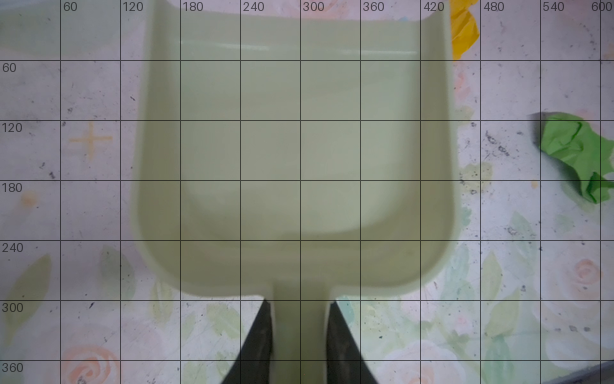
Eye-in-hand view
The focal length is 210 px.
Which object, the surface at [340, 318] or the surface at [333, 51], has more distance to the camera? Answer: the surface at [333, 51]
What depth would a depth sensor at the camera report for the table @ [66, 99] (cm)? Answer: 18.3 cm
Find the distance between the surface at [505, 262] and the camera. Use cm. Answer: 20.5 cm
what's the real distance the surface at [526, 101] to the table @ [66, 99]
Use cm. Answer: 43.4 cm
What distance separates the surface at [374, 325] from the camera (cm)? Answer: 19.0 cm
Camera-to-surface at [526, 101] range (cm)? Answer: 22.2 cm
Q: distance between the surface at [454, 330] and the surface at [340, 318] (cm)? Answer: 18.9 cm
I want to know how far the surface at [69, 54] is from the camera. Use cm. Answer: 18.7 cm
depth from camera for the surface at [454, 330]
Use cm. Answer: 19.6 cm
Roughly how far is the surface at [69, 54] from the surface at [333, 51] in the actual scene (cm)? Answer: 23.5 cm
